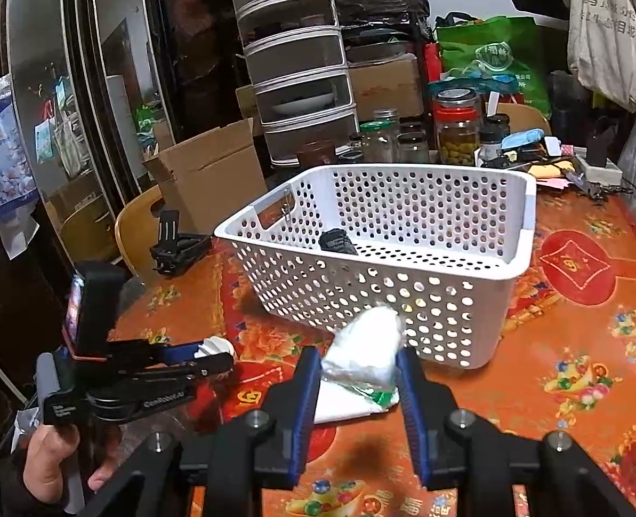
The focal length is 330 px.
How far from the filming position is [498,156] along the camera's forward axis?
61.3 cm

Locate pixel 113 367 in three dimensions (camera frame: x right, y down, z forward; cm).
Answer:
(-14.4, 7.2, 18.6)

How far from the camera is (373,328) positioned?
0.121 metres

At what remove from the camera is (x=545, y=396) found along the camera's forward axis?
0.209 meters

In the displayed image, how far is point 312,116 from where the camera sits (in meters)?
0.688

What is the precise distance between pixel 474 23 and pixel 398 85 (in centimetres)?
37.2

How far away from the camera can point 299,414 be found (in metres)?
0.080

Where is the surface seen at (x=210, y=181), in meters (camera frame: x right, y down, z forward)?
(-0.221, -0.156, 0.633)

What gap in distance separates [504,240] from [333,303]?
227 mm

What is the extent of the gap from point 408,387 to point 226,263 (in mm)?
493

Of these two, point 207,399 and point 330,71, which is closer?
point 207,399

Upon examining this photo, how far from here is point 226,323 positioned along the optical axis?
411 millimetres

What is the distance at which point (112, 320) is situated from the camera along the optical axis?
0.185 m

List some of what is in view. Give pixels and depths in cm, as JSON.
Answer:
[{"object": "crinkly white plastic packet", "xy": [369, 349], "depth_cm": 11.7}]

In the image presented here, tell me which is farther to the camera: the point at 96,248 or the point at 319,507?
the point at 96,248

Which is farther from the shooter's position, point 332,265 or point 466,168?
point 466,168

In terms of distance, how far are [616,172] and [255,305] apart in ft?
2.445

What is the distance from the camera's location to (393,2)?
2.711 feet
